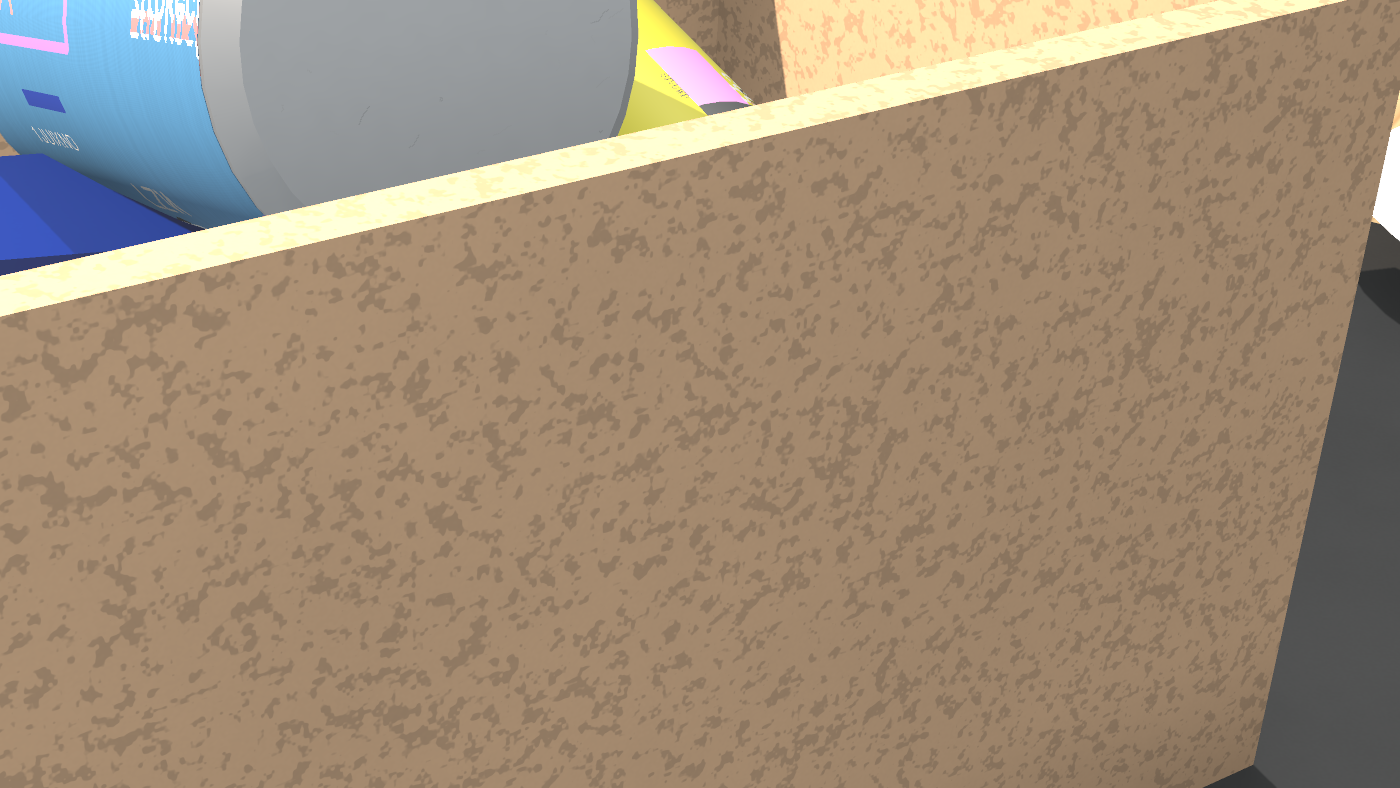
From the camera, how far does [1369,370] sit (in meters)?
0.648

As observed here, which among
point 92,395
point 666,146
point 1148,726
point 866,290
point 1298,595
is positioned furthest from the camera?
point 1298,595

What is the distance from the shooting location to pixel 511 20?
1.192 ft

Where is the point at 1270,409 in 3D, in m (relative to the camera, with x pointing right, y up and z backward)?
(0.105, -0.003, -0.446)

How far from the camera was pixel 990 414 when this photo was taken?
15.77 inches

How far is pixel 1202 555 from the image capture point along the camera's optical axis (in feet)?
1.493

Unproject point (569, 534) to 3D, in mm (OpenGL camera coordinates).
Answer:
(-19, -21, -358)

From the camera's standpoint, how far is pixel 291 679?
339 mm

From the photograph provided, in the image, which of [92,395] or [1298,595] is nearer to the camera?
[92,395]

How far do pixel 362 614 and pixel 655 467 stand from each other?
0.163ft

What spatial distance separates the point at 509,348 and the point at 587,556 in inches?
1.65

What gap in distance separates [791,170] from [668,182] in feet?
0.071

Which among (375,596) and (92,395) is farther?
(375,596)

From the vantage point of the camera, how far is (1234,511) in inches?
17.89

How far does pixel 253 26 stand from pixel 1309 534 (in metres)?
0.326

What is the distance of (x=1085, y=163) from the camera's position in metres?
0.386

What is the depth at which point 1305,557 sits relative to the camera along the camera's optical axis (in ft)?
1.865

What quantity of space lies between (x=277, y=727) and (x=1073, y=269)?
0.148m

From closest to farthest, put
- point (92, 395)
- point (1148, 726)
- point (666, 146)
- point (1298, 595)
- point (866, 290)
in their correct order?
point (92, 395)
point (666, 146)
point (866, 290)
point (1148, 726)
point (1298, 595)

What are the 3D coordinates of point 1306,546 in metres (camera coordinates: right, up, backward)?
(0.143, -0.036, -0.572)

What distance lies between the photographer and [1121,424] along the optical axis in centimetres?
42.2

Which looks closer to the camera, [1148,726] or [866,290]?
[866,290]
